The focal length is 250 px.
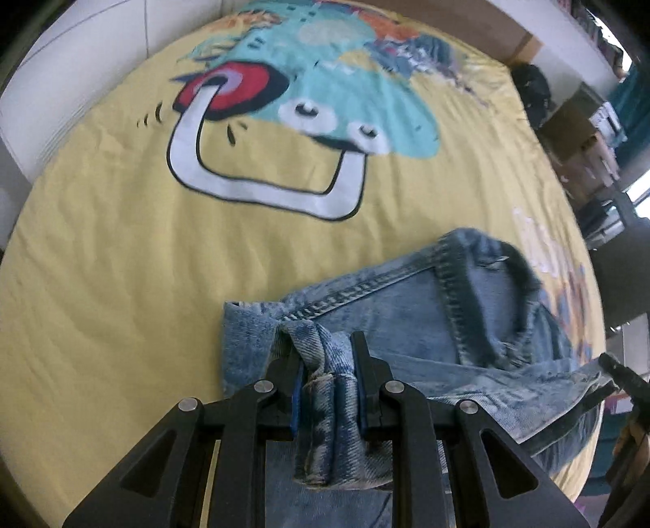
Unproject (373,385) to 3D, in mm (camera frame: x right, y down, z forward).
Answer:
(16, 39, 79)

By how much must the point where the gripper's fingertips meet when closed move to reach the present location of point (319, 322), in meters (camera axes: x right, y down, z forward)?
(-0.005, 0.003, 0.057)

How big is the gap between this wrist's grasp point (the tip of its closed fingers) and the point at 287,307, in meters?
0.06

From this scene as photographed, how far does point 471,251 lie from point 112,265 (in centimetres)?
37.5

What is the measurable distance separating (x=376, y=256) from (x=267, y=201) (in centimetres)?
11.6

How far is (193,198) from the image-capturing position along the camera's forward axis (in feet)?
0.70

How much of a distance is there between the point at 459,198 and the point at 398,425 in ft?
1.06

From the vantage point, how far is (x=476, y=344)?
207mm

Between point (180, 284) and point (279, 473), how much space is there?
0.17m

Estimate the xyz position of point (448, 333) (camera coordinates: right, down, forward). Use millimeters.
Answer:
(114, 57, 210)

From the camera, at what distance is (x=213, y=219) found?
0.21 m

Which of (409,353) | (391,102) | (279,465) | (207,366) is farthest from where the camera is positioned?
(391,102)

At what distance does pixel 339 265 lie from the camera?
220 millimetres

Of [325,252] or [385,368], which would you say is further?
[325,252]

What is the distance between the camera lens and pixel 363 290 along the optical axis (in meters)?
0.21

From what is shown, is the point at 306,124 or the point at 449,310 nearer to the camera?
the point at 449,310

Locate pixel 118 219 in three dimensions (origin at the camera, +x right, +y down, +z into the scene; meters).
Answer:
(-0.217, -0.056, 0.188)

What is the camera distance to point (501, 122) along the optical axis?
54.1 cm

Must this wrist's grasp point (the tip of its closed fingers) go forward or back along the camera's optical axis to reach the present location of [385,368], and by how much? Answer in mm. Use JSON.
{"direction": "back", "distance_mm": 40}

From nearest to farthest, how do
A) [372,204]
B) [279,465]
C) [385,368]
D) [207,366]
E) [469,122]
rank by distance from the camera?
[385,368]
[279,465]
[207,366]
[372,204]
[469,122]

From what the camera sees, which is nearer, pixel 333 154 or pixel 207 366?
pixel 207 366

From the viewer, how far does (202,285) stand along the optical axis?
0.617ft

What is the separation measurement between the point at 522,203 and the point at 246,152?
19.16 inches

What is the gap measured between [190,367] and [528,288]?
14.70 inches

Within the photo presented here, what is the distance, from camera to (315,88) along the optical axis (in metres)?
0.33

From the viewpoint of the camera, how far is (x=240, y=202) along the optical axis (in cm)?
22.1

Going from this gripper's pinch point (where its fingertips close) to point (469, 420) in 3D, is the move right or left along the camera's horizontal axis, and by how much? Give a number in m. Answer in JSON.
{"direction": "right", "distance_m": 0.044}
